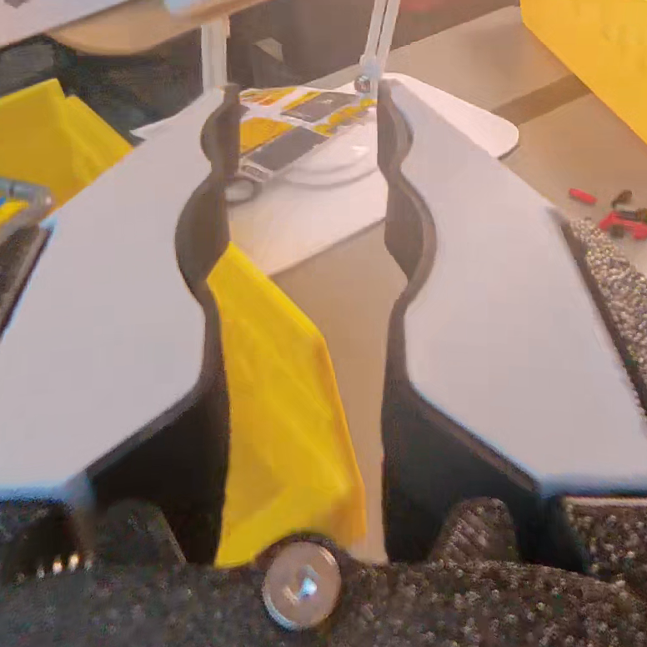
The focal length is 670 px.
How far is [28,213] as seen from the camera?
244 mm

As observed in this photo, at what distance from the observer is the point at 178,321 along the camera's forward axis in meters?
0.08

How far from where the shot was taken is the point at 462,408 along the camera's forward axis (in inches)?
2.93

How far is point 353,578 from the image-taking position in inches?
2.34

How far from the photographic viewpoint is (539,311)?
0.08 meters
